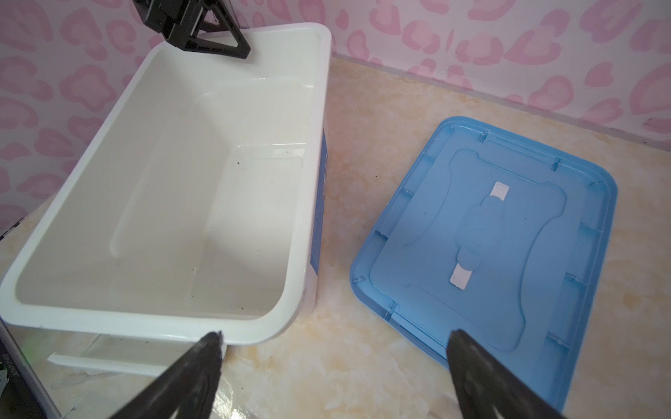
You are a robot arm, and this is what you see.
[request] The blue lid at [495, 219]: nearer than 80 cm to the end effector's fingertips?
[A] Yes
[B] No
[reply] [A]
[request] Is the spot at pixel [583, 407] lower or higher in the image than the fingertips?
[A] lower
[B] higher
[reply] [A]
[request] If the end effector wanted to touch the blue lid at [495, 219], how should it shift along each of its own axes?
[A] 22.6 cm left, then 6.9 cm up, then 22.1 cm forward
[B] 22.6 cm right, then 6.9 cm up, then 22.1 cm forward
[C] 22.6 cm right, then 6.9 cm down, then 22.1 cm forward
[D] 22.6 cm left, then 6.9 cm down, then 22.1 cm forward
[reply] [C]
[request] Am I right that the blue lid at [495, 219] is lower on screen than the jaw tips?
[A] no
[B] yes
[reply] [A]
